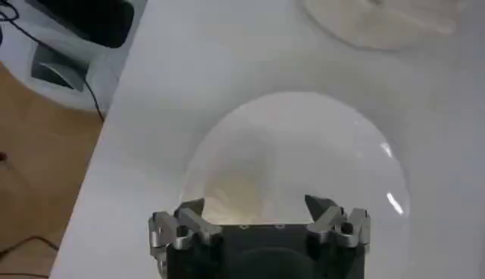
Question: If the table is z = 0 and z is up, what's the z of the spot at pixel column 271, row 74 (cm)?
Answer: 0 cm

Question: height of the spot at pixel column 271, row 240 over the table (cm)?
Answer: 21 cm

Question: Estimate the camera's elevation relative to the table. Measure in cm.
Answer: 34 cm

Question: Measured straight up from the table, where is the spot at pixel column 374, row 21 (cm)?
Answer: 7 cm

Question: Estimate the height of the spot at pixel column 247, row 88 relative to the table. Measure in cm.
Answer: 0 cm

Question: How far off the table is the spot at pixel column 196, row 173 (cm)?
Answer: 2 cm

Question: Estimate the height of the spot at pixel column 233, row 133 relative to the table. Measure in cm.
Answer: 2 cm

